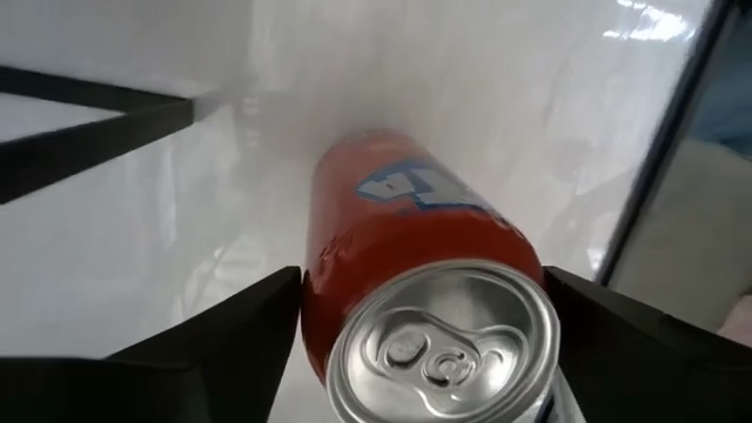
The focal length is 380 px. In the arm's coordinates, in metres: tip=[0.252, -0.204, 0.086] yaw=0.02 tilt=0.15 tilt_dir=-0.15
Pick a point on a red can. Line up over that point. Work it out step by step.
Red can: pixel (411, 236)
Going straight down, the gripper lands at: (414, 282)
Offset right in the image ≈ -0.006 m
Offset up in the image ≈ 0.025 m
Image right, in the arm's axes = (cos(yaw), sin(yaw)) = (cos(0.02), sin(0.02)) = (1.000, 0.020)
Image up, in the arm's axes = (-sin(yaw), cos(yaw)) = (-0.020, 1.000)
Move = offset right × image right + offset up × image up = -0.006 × (1.000, 0.020) + 0.025 × (-0.020, 1.000) = (-0.007, 0.025) m
Goal = tip + move = (0.252, -0.204) + (-0.007, 0.025) = (0.245, -0.179) m
Length of the move = √((-0.007)² + 0.025²) = 0.026 m
Lined up to begin with (within 0.02 m)? 0.026 ≥ 0.02, so no
